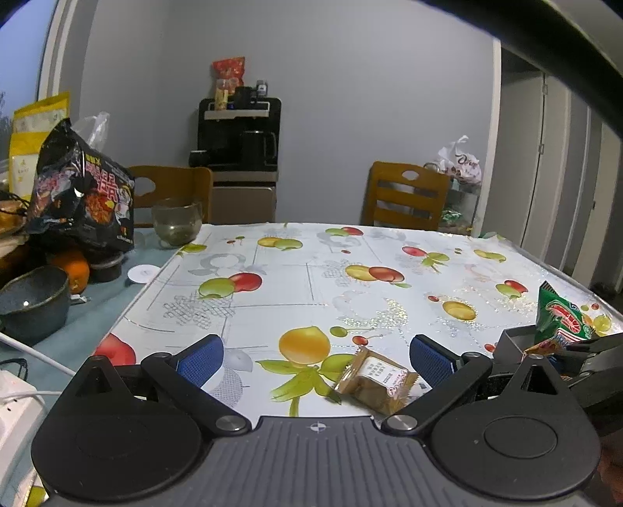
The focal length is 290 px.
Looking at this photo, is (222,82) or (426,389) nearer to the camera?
(426,389)

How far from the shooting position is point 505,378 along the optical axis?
3.07 inches

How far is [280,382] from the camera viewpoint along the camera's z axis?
24.4cm

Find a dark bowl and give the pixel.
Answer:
[33,296]

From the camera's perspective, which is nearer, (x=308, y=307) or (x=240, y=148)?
(x=308, y=307)

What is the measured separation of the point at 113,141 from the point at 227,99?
0.594 m

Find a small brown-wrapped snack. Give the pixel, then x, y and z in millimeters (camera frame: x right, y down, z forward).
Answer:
(376, 380), at (47, 91, 220)

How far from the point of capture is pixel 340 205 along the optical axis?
5.148 feet

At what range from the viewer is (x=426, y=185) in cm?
138.4

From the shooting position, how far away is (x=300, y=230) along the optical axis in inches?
24.92

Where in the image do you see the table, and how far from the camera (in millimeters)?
(389, 250), 586 millimeters

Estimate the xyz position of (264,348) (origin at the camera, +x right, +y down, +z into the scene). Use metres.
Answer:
(-0.055, 0.082, 0.284)

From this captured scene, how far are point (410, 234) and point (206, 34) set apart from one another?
4.769ft

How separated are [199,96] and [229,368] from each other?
1.462m

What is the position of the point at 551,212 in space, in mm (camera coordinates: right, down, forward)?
(1943, -458, 1819)

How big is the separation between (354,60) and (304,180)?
2.374ft

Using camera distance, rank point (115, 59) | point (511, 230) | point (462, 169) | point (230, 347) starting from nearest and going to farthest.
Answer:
point (230, 347) < point (115, 59) < point (462, 169) < point (511, 230)

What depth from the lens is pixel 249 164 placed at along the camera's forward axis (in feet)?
4.036

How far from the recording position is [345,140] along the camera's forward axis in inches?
55.80

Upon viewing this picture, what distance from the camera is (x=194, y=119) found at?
1257 millimetres
